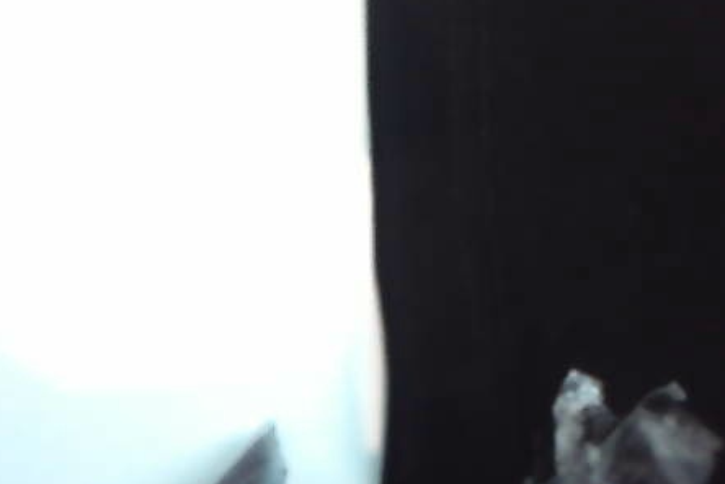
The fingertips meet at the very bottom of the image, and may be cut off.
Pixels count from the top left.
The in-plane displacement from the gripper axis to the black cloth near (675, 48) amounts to 2.0 inches to the right and 0.9 inches up.
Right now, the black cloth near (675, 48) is 4.1 inches from the gripper tips.
